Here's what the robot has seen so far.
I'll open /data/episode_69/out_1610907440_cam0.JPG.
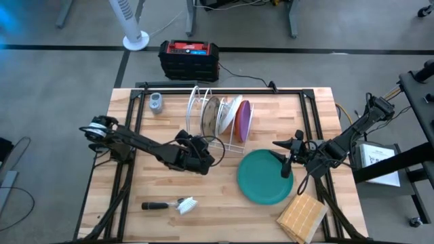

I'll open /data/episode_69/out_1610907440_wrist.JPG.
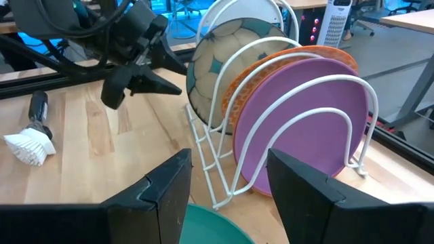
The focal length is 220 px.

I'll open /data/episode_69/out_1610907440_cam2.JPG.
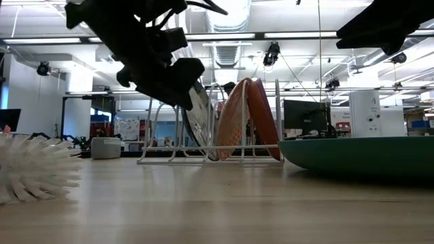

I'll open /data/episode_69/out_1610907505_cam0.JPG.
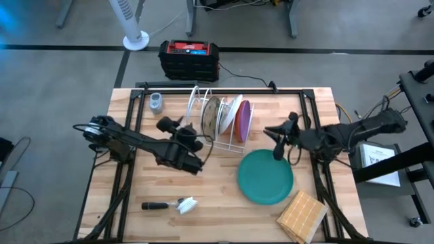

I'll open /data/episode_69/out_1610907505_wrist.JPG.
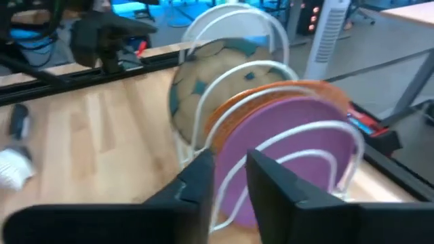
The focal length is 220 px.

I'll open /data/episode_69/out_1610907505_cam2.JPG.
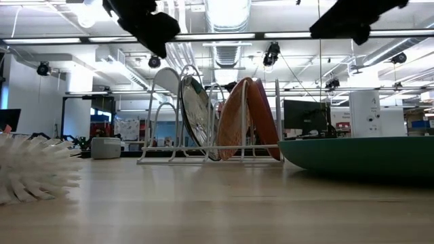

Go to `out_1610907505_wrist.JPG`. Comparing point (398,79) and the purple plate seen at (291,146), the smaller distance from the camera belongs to the purple plate seen at (291,146).
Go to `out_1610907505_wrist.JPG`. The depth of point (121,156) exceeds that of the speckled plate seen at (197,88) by six centimetres.
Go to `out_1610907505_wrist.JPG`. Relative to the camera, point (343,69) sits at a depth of two hundred forty-nine centimetres.
